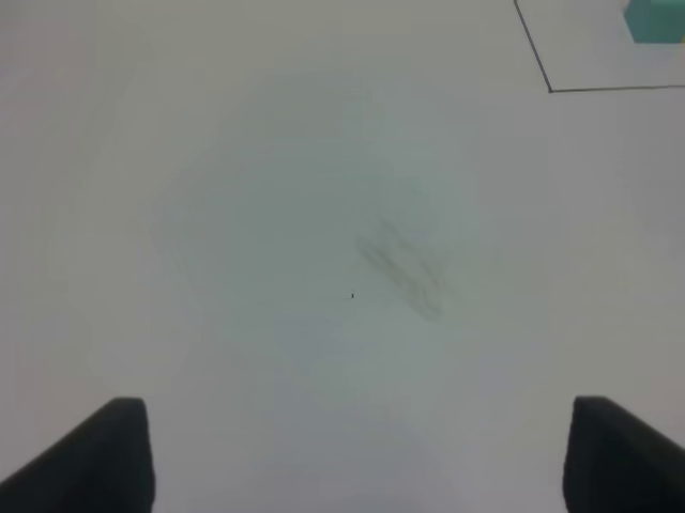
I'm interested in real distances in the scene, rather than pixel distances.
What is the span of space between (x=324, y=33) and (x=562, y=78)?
0.651ft

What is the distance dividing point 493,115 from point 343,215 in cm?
15.0

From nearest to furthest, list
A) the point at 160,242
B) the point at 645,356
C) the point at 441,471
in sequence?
the point at 441,471
the point at 645,356
the point at 160,242

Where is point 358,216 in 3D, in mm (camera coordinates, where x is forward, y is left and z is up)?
(442, -11, 25)

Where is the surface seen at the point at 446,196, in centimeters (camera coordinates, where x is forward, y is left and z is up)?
(45.3, -7.4, 4.0)

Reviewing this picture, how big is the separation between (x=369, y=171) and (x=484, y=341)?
15.0 cm

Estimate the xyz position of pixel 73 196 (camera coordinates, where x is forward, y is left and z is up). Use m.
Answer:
(0.451, 0.184, 0.039)

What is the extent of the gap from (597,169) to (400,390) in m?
0.225

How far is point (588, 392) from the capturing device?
371mm

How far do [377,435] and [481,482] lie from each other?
0.192ft

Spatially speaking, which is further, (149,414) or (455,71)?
(455,71)

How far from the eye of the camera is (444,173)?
465mm

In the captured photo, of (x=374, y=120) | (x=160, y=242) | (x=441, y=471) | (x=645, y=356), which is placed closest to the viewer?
(x=441, y=471)

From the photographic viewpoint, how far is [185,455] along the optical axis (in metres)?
0.348

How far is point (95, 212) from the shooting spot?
44.3cm

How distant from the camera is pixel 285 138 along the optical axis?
483 millimetres

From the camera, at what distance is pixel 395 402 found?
367mm

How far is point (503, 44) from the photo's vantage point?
1.796 ft

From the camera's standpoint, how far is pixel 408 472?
34.4 centimetres

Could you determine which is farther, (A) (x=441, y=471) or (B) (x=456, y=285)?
(B) (x=456, y=285)

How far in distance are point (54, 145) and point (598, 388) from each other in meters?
0.401

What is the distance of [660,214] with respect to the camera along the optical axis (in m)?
0.445

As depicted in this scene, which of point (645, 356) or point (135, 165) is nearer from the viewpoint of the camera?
point (645, 356)
